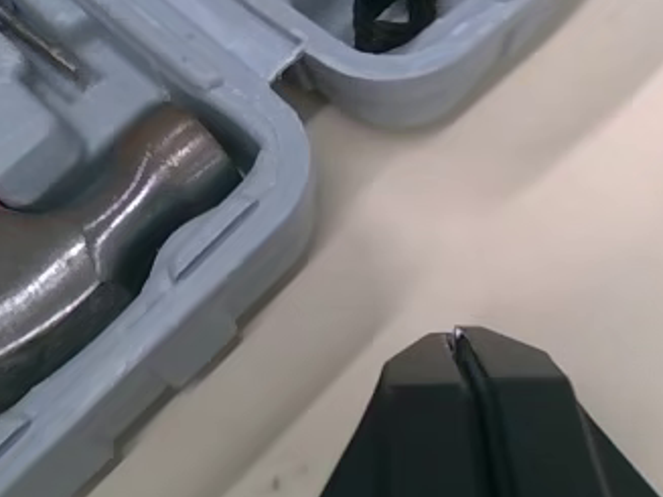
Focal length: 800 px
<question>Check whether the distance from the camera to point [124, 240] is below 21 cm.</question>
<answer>Yes.</answer>
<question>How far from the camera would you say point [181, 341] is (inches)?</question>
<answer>4.6</answer>
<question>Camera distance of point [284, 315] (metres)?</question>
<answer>0.132</answer>
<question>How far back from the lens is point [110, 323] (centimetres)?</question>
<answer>11.6</answer>
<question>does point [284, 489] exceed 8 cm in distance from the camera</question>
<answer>Yes.</answer>
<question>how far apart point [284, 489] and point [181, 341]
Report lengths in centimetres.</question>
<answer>2.9</answer>
